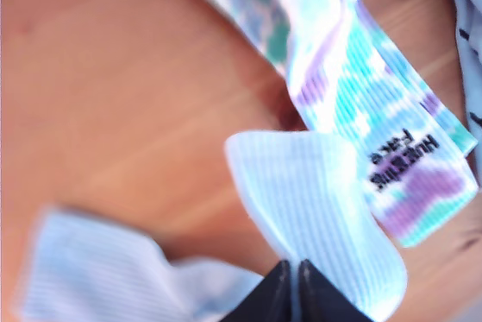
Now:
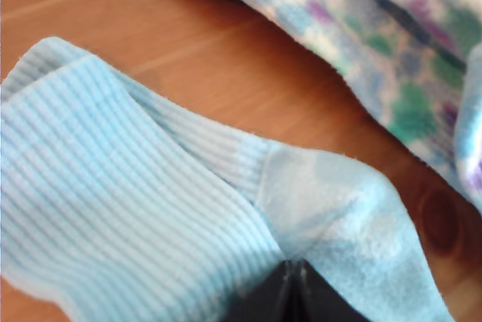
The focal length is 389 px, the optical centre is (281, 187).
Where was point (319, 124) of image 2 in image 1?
[221, 48]
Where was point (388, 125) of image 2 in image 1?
[264, 53]
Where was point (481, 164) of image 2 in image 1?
[302, 88]
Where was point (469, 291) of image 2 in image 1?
hidden
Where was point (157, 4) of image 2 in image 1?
out of view
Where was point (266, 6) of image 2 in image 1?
out of view
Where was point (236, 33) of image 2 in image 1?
out of view
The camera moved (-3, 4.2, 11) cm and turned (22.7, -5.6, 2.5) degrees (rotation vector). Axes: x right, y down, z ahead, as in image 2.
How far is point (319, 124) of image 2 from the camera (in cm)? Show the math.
Same point in image 1: (221, 48)
Lens distortion: small
Corrected for the turn = (221, 48) rotated by (-22.7, 5.6, -2.5) degrees = (260, 210)
Disparity in y = 210 - 124 = 86 px
Pixels from centre = 210 - 187 = 23 px
Depth = (focal length * move down - pixels from centre * move ahead) / disparity = (389 * 4.2 - 23 * 11) / 86 = (1633.8 - 253) / 86 = 1380.8 / 86 = 16.1 cm
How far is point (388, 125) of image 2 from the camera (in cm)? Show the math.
Same point in image 1: (264, 53)
Lens distortion: small
Corrected for the turn = (264, 53) rotated by (-22.7, 5.6, -2.5) degrees = (300, 212)
Disparity in x = 300 - 388 = -88 px
Pixels from centre = 300 - 281 = 19 px
Depth = (focal length * move right - pixels from centre * move ahead) / disparity = (389 * (-3) - 19 * 11) / (-88) = (-1167 - 209) / (-88) = -1376 / (-88) = 15.6 cm
